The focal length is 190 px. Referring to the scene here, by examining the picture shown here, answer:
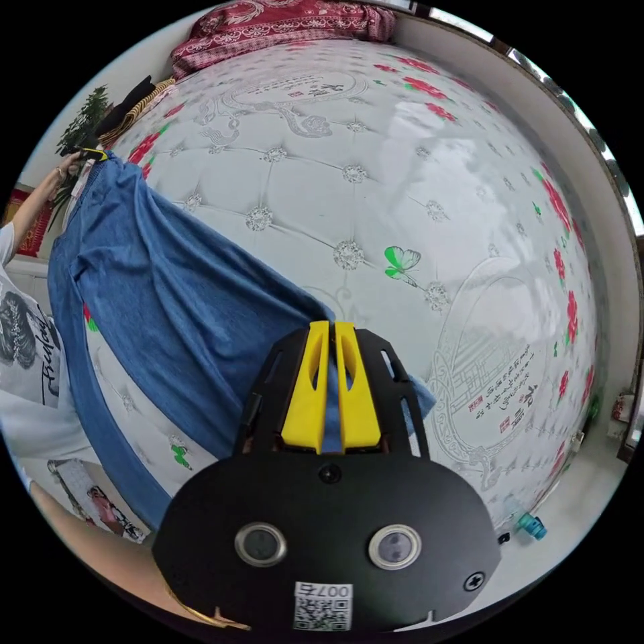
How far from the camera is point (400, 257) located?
0.542 ft

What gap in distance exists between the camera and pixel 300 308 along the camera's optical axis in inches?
6.36

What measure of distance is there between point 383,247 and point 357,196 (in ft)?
0.201

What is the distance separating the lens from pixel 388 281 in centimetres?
16.6

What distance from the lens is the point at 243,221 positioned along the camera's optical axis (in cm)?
16.3

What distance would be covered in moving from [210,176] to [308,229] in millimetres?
156

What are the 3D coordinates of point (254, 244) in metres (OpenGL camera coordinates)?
(-0.066, 0.081, -0.164)

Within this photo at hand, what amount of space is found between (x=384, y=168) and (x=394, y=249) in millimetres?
105

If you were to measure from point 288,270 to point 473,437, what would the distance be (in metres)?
0.305

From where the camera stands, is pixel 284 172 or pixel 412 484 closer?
pixel 412 484

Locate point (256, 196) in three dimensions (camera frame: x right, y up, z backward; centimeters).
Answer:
(-7.0, 13.8, -16.2)

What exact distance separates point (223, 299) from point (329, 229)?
121 mm

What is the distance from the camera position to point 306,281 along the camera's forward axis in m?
0.165

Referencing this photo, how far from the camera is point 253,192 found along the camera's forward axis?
0.161 m

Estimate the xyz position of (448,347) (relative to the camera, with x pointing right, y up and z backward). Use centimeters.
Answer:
(13.1, -2.0, -17.0)

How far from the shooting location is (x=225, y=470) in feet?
0.140

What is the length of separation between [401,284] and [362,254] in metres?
0.046

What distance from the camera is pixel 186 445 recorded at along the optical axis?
0.171 metres

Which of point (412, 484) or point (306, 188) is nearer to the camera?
point (412, 484)

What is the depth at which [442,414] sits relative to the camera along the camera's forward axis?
0.173 m

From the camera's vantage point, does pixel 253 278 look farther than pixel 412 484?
Yes
